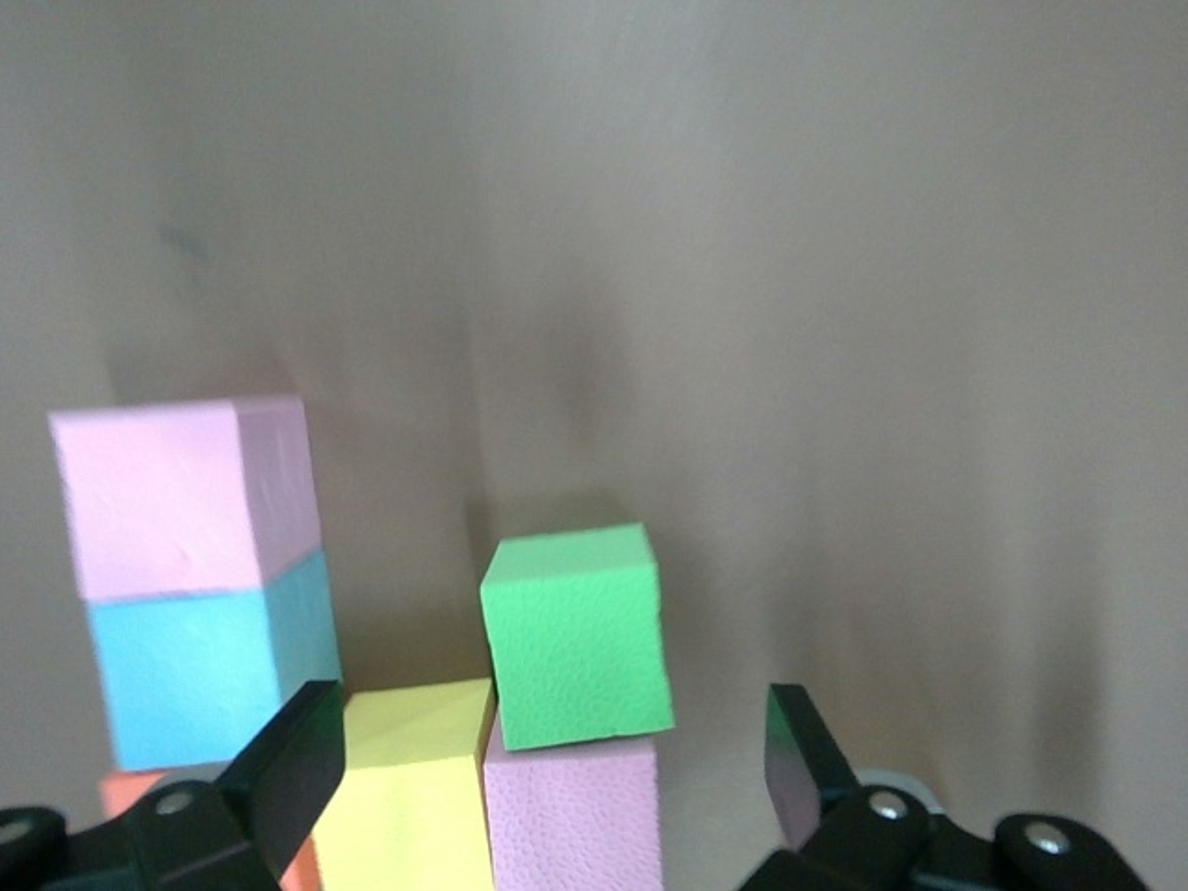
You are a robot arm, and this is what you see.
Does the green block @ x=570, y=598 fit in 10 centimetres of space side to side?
yes
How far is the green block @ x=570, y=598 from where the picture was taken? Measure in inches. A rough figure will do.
9 inches
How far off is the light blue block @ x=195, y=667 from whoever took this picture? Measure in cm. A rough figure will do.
24 centimetres
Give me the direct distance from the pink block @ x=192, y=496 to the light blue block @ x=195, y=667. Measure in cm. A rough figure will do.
6 centimetres
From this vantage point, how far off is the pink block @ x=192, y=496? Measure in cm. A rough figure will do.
23 centimetres
